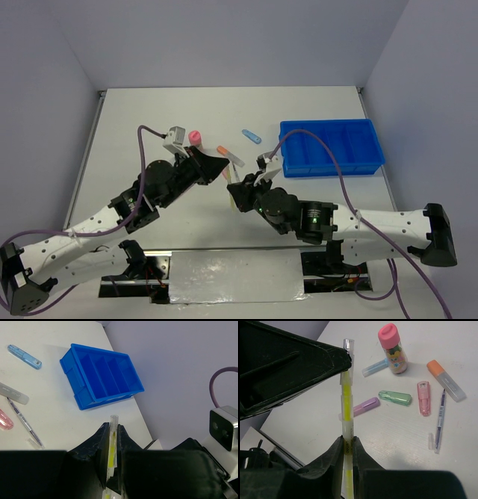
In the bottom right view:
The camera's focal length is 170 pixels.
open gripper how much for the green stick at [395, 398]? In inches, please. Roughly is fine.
~1 inch
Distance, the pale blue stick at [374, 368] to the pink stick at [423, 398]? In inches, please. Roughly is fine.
~7 inches
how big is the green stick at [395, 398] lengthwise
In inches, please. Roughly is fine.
~3 inches
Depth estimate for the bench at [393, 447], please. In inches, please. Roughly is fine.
~14 inches
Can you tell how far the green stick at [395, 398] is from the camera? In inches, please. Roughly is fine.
~16 inches
